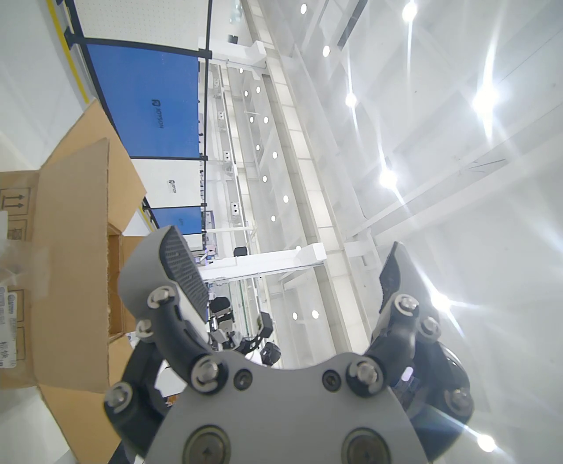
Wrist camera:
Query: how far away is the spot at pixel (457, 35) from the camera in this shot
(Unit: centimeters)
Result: ~284.3 cm.
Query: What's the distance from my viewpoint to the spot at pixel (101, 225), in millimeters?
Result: ~179 mm.
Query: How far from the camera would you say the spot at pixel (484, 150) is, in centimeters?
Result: ~288.1 cm.
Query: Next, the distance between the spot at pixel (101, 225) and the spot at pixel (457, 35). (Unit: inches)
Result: ~192.7 in.
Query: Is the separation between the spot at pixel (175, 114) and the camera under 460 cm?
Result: Yes.
